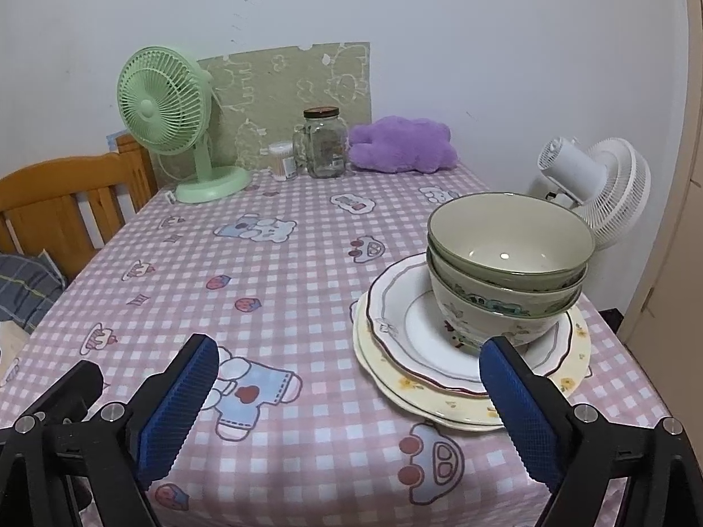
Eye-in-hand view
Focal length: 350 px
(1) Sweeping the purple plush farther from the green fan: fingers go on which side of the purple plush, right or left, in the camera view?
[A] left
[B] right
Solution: [A] left
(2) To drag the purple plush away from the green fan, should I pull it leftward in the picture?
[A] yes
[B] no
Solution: [B] no
